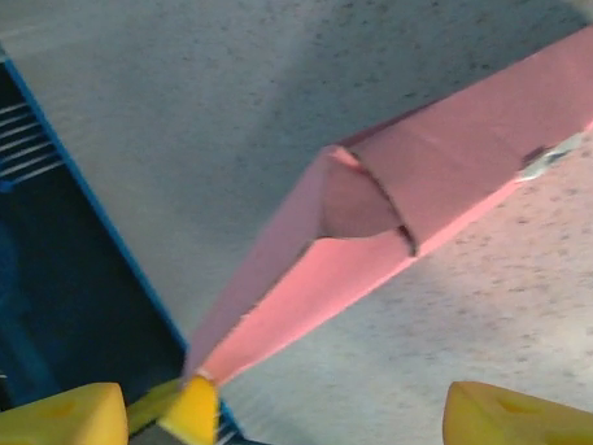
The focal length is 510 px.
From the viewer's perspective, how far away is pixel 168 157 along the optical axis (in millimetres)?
489

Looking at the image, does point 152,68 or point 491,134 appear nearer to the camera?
point 491,134

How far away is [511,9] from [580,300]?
0.441 feet

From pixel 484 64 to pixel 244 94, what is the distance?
178 mm

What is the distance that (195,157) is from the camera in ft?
1.474

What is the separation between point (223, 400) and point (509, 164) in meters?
0.667

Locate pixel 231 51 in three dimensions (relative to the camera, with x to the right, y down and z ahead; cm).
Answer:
(-4.4, -11.6, 34.1)

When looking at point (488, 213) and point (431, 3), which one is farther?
point (488, 213)

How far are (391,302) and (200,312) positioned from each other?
33.7 centimetres

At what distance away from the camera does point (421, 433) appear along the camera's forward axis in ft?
1.278

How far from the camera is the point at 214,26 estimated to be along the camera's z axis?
34.1cm

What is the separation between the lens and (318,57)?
0.287 meters

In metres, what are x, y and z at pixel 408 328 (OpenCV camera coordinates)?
(0.074, 0.071, 0.342)

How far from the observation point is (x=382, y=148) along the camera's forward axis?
12.2 centimetres

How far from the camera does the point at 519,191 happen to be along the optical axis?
0.236 m

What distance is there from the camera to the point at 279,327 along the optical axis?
0.167 m

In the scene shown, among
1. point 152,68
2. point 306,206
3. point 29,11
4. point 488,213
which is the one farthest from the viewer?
point 29,11

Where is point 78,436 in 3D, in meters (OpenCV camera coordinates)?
(-0.032, 0.032, 0.073)

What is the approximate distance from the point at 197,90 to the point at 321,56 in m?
0.142

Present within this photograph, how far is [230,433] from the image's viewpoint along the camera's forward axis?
0.783 m

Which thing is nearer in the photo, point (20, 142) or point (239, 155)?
point (239, 155)

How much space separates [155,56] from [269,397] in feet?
1.286

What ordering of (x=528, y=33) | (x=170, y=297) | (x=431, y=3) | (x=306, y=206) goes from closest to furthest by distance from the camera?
(x=306, y=206) → (x=528, y=33) → (x=431, y=3) → (x=170, y=297)
